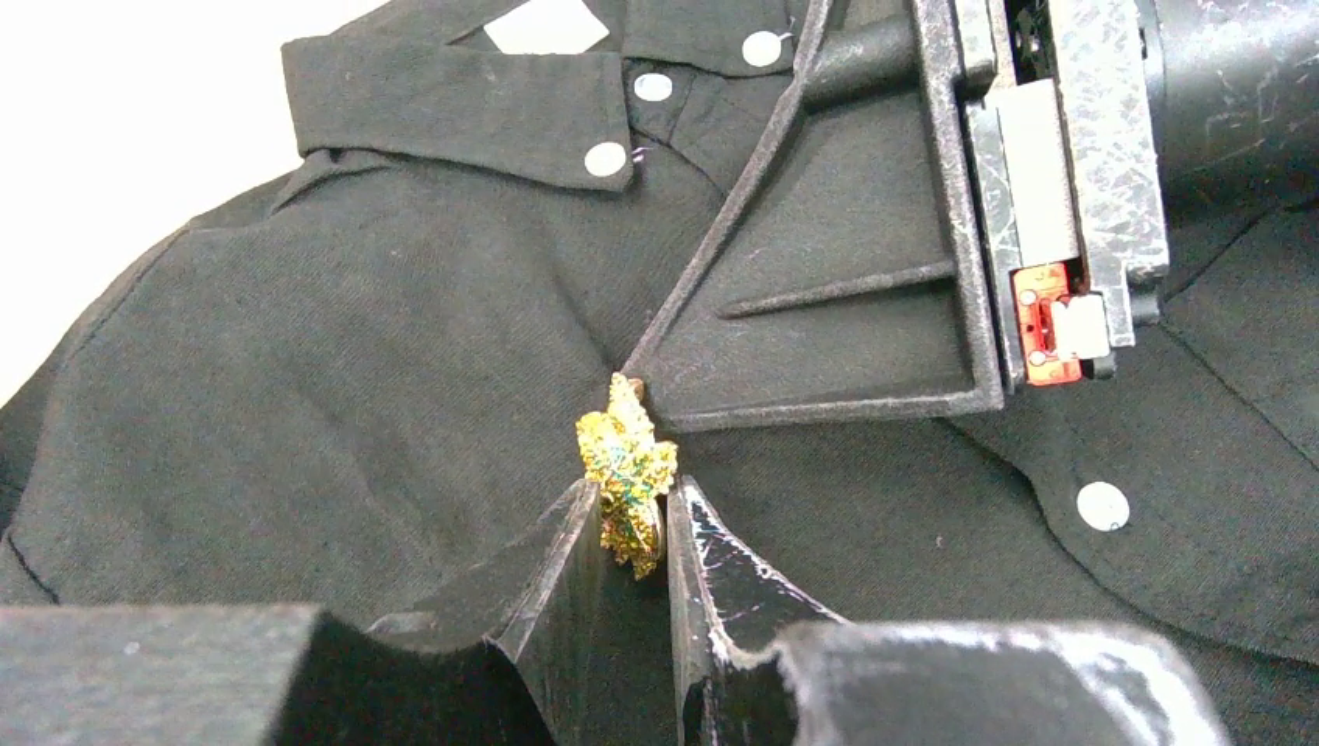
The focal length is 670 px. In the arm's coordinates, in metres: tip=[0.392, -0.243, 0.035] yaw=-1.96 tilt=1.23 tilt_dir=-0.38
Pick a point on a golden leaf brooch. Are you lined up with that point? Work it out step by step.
Golden leaf brooch: at (627, 468)
Going straight down, the gripper lands at: (634, 492)
Offset right in the image: about 0.000 m
Offset up in the image: about 0.003 m
Image right, in the arm's axes = (cos(yaw), sin(yaw)) = (cos(-1.96), sin(-1.96)) = (-0.379, -0.925)
Image up, in the arm's axes = (-sin(yaw), cos(yaw)) = (0.925, -0.379)
Move = offset right * image right + offset up * image up = 0.000 * (-0.379, -0.925) + 0.003 * (0.925, -0.379) = (0.003, -0.001) m
Goal = tip + move = (0.392, -0.243) + (0.003, -0.001) = (0.395, -0.244) m
Length of the move = sqrt(0.003^2 + (-0.001)^2) = 0.003 m
Lined up (within 0.02 m)? 0.003 < 0.02, so yes
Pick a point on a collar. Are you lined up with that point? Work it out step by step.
Collar: at (451, 101)
Going straight down, the gripper lands at: (634, 492)
Offset right in the image: about -0.056 m
Offset up in the image: about 0.119 m
Image right, in the arm's axes = (cos(yaw), sin(yaw)) = (cos(-1.96), sin(-1.96)) = (-0.379, -0.925)
Image up, in the arm's axes = (-sin(yaw), cos(yaw)) = (0.925, -0.379)
Move = offset right * image right + offset up * image up = -0.056 * (-0.379, -0.925) + 0.119 * (0.925, -0.379) = (0.131, 0.007) m
Goal = tip + move = (0.392, -0.243) + (0.131, 0.007) = (0.523, -0.236) m
Length of the move = sqrt(0.131^2 + 0.007^2) = 0.131 m
Lined up (within 0.02 m)? 0.131 >= 0.02, so no
